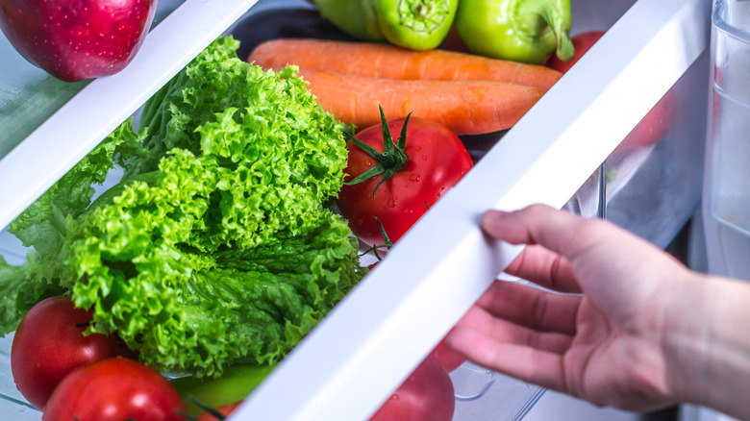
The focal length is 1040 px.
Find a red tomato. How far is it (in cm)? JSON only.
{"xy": [406, 183], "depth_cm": 51.9}
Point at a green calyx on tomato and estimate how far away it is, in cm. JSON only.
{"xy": [384, 158], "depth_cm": 52.2}
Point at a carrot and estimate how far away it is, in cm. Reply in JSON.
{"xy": [397, 61], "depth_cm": 62.7}
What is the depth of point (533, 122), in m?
0.453
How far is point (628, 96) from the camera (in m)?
0.473
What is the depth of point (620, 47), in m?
0.484
